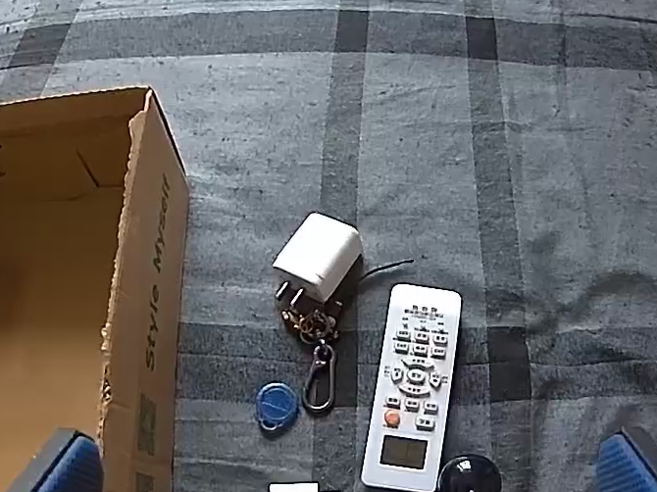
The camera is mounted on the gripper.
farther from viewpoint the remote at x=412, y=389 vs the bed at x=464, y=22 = bed
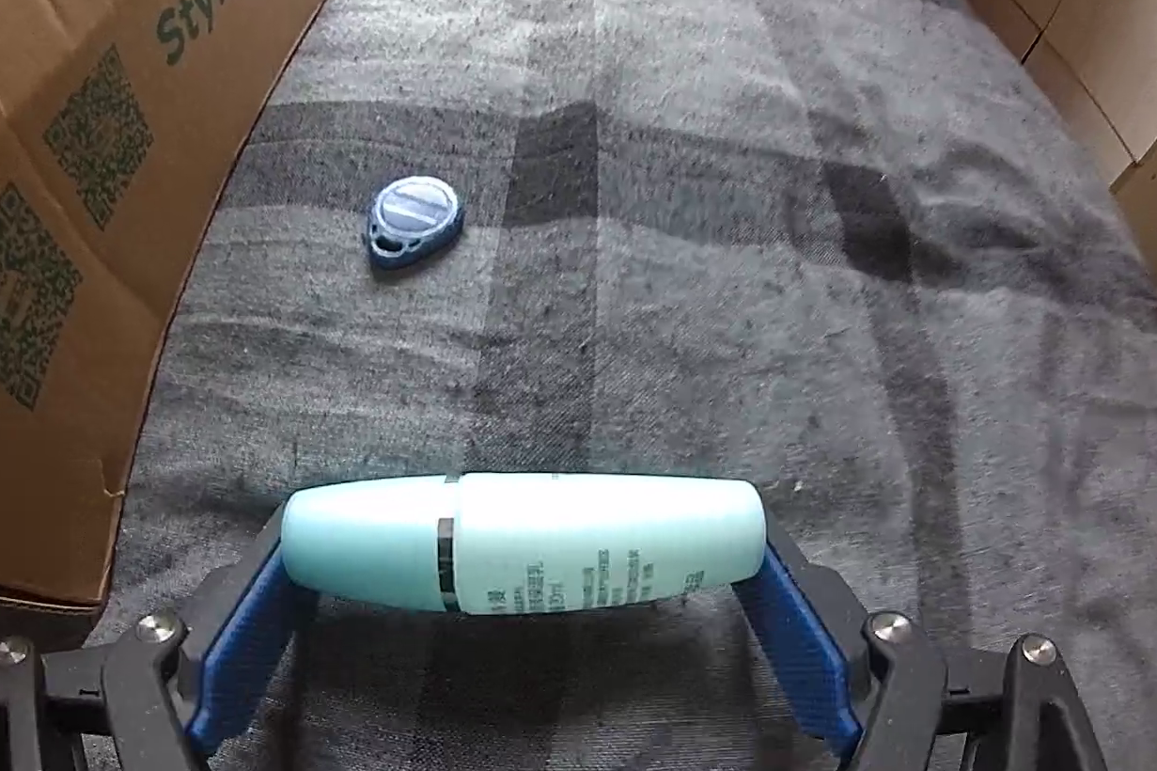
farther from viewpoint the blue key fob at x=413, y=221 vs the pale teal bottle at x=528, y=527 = blue key fob
